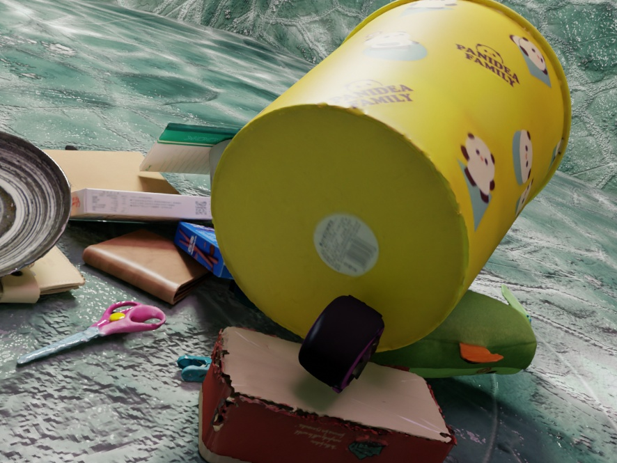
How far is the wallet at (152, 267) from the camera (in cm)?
63.6
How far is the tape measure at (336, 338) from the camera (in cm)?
40.7
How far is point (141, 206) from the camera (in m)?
0.671
